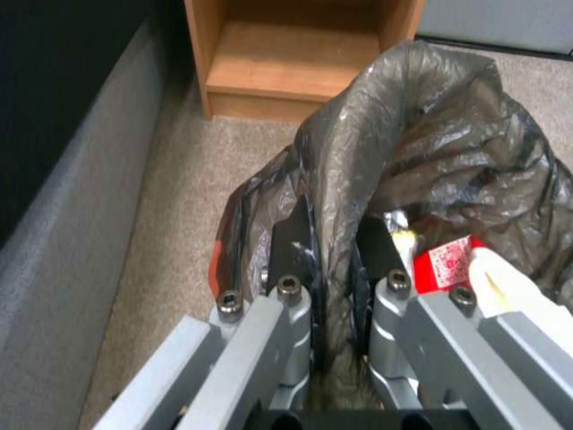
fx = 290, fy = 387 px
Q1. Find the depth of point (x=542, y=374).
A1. Approximately 68 mm

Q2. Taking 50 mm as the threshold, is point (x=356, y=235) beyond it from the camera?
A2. Yes

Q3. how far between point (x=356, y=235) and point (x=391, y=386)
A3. Approximately 43 mm

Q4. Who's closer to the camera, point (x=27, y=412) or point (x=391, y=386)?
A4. Point (x=391, y=386)

